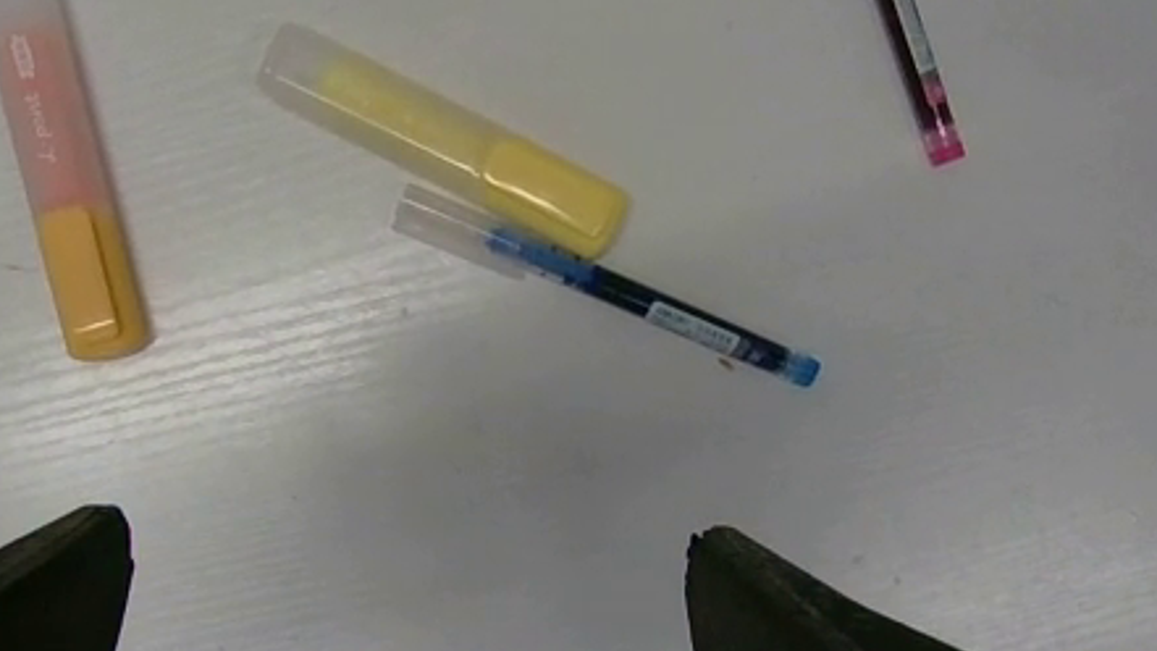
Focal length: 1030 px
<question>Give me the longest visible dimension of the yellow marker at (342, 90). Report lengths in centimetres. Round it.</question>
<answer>Estimated 12 centimetres.</answer>
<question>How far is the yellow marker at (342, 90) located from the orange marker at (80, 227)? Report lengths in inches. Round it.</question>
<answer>3 inches</answer>
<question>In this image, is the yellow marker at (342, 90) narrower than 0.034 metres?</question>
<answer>Yes</answer>
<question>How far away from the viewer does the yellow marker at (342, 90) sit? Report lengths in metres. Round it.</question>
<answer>0.31 metres.</answer>
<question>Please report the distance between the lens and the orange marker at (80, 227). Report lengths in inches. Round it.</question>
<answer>12 inches.</answer>
